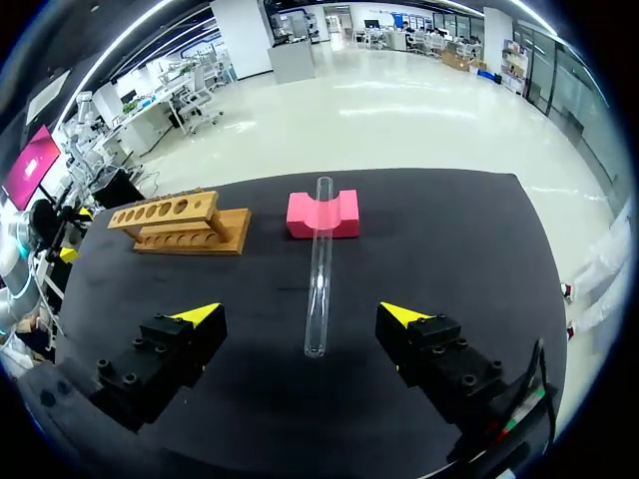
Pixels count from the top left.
Depth order question: does the tube at (319, 268) come after the spot at pixel (293, 121) going away from the camera? True or false? False.
Tell me by how much the spot at pixel (194, 241) is farther from the camera than the spot at pixel (431, 232). 4.3 cm.
How far from the camera would you say the spot at pixel (451, 129) is? 163.3 cm.
How far away does the spot at pixel (407, 298) sit from the point where this was shot? 19.4 cm.
depth of the spot at pixel (319, 397) 15.5 cm.
